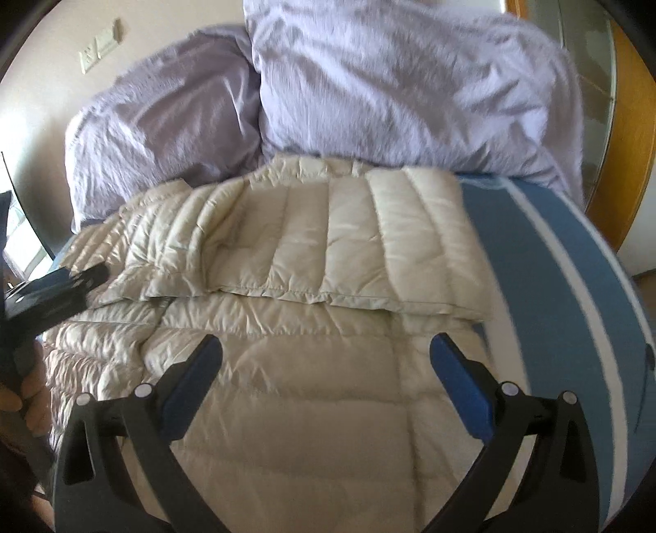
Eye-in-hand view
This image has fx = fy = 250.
So which is further, point <276, 356> or the pillows located at <394, 82>? Answer in a sentence. It may not be in the frame, in which case answer "n/a". -> I'd go with the pillows located at <394, 82>.
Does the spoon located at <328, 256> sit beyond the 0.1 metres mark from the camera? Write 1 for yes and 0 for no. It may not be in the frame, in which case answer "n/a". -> n/a
